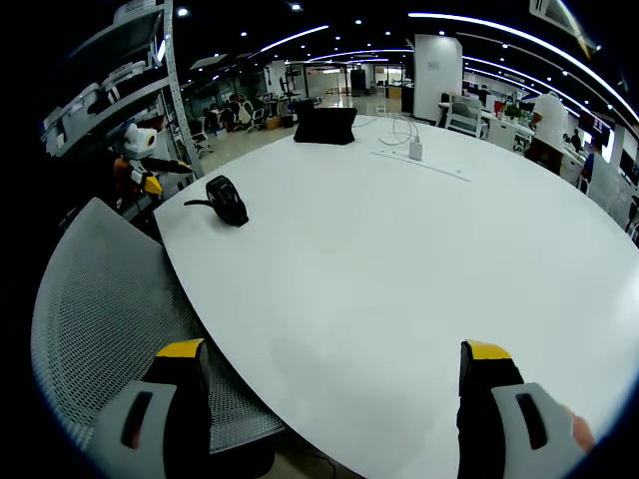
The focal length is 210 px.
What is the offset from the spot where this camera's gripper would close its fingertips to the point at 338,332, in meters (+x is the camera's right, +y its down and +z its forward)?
(0.008, 0.033, 0.091)

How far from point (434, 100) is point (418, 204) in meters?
5.389

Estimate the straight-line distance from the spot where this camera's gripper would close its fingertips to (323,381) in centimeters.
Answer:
9.0

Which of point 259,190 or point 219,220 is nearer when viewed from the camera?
point 219,220

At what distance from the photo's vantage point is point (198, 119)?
10.800 feet

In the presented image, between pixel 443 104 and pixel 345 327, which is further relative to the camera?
pixel 443 104

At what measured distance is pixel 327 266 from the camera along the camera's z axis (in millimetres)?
286

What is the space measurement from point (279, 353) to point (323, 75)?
6.814 metres

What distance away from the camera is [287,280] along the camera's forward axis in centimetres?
27.5

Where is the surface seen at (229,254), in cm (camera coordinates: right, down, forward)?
(-16.3, 1.5, 32.3)

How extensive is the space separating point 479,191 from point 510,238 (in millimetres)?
167

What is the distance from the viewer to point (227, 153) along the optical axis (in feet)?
10.814

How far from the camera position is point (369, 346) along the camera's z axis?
0.659 ft

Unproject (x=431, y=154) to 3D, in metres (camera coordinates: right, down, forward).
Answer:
(0.330, -0.292, 0.570)

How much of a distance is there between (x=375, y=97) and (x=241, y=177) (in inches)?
252.24

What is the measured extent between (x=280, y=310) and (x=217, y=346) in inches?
3.85

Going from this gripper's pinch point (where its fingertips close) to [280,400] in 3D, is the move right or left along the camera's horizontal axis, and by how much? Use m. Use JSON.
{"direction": "left", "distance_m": 0.051}

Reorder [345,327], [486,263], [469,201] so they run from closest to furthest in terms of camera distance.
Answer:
[345,327]
[486,263]
[469,201]

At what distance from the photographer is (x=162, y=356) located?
2.72 inches

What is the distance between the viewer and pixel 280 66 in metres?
4.305

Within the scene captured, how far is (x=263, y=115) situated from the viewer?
4.286 m

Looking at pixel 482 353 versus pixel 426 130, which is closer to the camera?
pixel 482 353

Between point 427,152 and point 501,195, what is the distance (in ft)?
0.939

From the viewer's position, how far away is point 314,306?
0.798ft

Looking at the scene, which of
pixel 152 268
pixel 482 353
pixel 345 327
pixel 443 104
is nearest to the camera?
pixel 482 353

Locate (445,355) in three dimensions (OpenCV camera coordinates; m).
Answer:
(0.125, 0.117, 0.178)

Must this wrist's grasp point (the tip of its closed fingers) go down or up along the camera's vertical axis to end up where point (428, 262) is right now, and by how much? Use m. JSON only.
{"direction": "up", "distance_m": 0.038}
